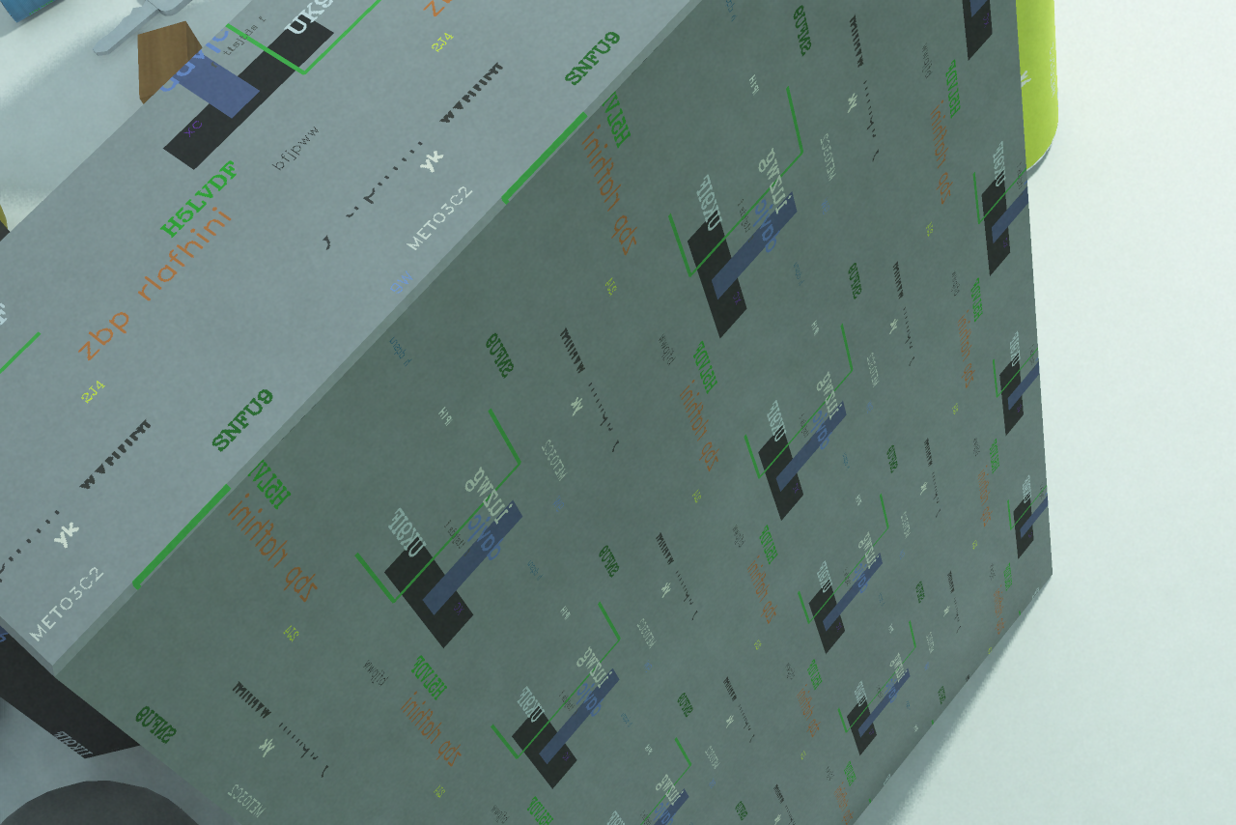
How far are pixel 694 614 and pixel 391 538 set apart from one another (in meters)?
0.102

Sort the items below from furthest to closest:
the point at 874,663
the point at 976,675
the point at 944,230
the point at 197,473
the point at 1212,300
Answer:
the point at 1212,300 → the point at 976,675 → the point at 874,663 → the point at 944,230 → the point at 197,473

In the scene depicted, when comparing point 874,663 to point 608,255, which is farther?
point 874,663

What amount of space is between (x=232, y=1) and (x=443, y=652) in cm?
46.7

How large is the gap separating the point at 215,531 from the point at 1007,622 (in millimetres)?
318

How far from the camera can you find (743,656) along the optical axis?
0.376 meters

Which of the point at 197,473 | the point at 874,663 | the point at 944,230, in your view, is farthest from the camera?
the point at 874,663

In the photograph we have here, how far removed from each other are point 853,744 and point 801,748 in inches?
1.22

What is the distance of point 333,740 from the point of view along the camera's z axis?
274mm

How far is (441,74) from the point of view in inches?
9.89

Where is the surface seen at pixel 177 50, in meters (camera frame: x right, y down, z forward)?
(-0.155, -0.127, 0.665)

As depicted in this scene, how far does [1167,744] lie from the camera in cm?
48.5

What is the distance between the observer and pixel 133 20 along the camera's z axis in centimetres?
70.0

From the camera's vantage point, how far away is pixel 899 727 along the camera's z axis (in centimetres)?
47.9

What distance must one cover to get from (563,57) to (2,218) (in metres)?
0.437

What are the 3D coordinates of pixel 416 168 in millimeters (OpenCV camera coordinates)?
(-26, -32, 244)

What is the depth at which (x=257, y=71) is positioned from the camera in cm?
25.9

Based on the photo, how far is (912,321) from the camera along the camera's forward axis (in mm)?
355

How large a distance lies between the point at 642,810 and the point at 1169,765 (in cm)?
17.2

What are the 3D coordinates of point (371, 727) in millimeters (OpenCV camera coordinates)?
(-37, 47, 280)

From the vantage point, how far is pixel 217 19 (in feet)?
2.275

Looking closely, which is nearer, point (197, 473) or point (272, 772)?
point (197, 473)
